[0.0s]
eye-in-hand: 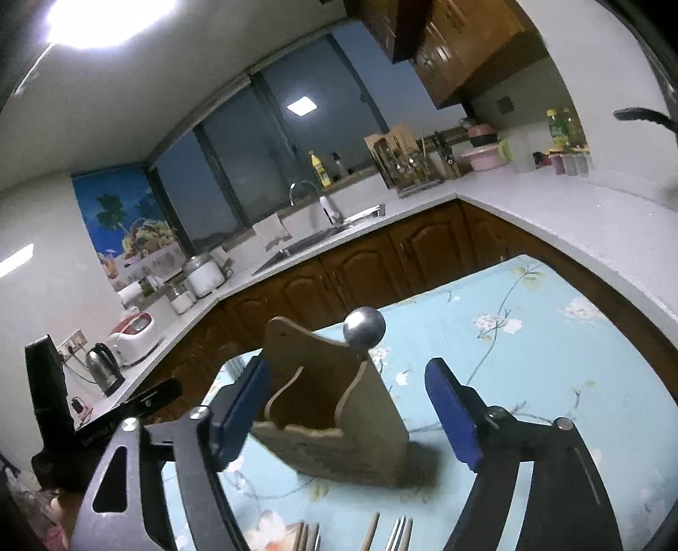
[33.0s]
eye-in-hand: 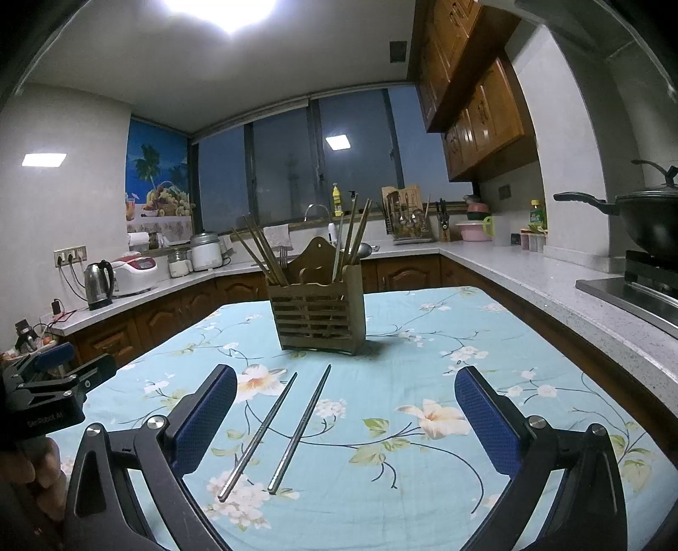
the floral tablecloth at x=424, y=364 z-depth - 33.3 centimeters
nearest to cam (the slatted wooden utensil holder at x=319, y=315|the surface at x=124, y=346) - the slatted wooden utensil holder at x=319, y=315
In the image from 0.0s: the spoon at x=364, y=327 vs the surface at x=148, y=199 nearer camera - the spoon at x=364, y=327
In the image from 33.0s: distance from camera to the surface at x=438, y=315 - 50.3 centimeters
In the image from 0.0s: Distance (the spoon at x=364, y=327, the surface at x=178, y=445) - 16.4 centimeters
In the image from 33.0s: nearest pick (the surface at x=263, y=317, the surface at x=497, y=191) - the surface at x=263, y=317
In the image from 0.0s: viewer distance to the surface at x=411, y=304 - 49.3 centimeters
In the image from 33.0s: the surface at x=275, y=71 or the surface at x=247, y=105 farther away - the surface at x=247, y=105
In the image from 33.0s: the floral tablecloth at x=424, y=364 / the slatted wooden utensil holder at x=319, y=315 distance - 17.6 centimeters
